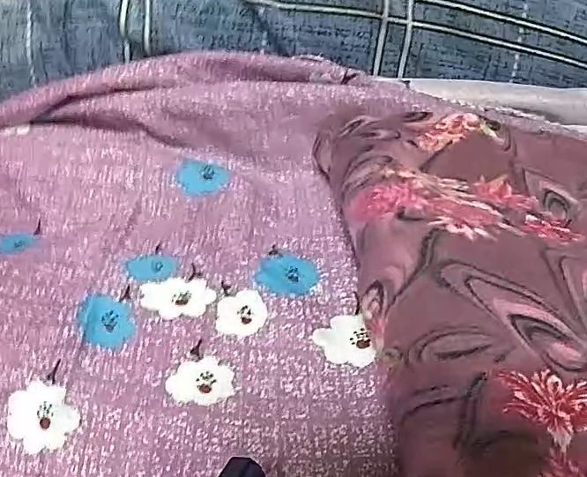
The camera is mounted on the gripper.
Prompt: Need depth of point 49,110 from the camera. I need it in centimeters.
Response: Around 26.8 centimeters.

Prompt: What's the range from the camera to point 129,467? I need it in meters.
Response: 0.126 meters.

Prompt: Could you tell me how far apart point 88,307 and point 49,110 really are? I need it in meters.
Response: approx 0.145 meters

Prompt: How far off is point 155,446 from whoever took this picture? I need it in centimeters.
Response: Its depth is about 13.2 centimeters.

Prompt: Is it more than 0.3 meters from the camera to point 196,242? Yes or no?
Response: no

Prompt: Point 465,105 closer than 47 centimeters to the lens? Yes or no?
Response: yes

